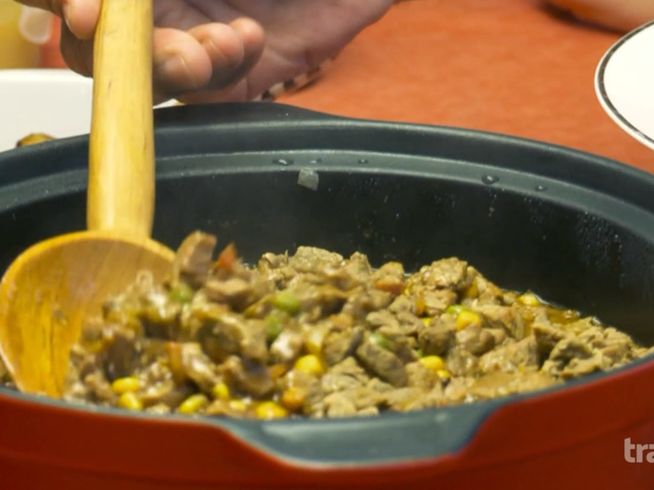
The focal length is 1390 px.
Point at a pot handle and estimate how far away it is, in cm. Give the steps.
Location: (364, 437)
Endpoints: (210, 423), (502, 403)
Size in the image = √((502 - 210)² + (423 - 403)²) = 293 px
Physical size ≈ 9.5 cm
Distance from the camera = focal length · physical size / size in the image = 1390 · 9.5 / 293 = 45.1 cm
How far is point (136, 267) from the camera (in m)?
0.618
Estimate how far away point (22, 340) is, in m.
0.583
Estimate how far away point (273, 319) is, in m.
0.595
